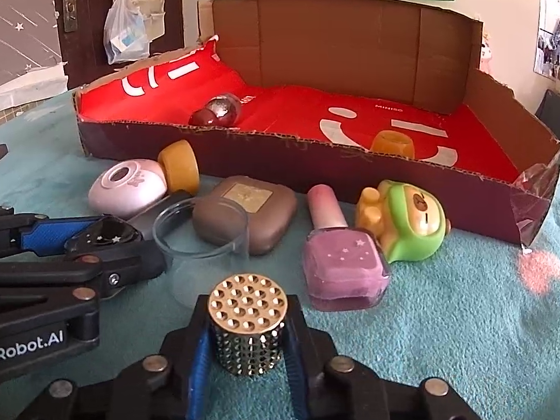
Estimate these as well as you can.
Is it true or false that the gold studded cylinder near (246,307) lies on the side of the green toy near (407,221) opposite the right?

true

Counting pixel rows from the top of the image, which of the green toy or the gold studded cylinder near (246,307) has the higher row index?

the gold studded cylinder

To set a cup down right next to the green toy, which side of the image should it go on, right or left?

right

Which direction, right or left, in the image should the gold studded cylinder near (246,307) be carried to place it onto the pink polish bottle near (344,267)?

right

